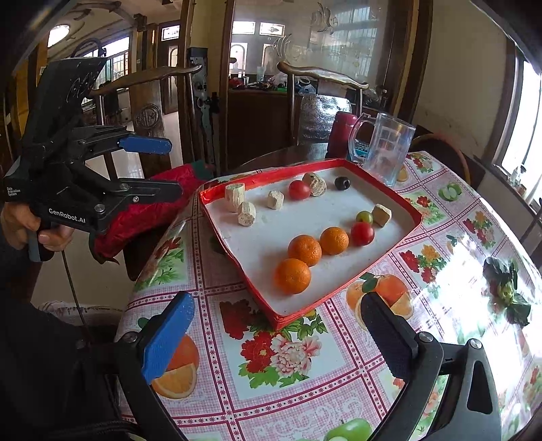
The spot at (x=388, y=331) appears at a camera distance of 7.4 cm.
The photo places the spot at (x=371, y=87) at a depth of 114.5 cm.
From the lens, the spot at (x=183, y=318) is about 9.1 cm away.
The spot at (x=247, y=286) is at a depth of 18.8 cm.
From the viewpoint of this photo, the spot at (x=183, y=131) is 101.2 cm away.
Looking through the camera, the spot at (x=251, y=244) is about 24.8 cm away.
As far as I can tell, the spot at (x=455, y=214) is 33.5 cm from the camera.
